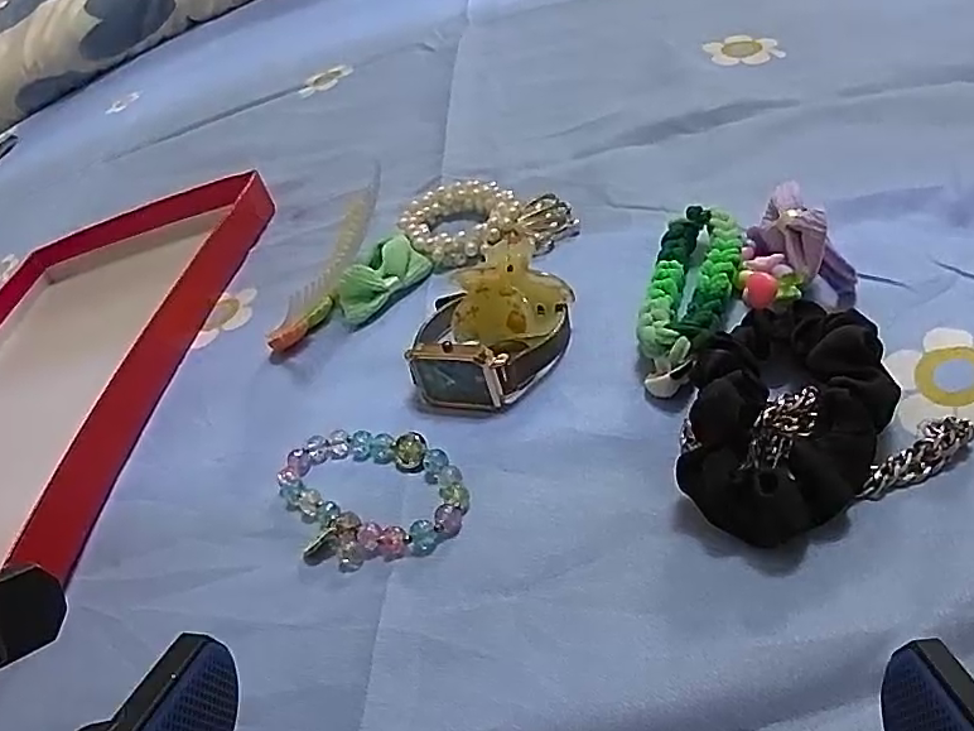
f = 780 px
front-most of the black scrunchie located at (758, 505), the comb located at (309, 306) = the black scrunchie
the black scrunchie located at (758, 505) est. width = 2.1 in
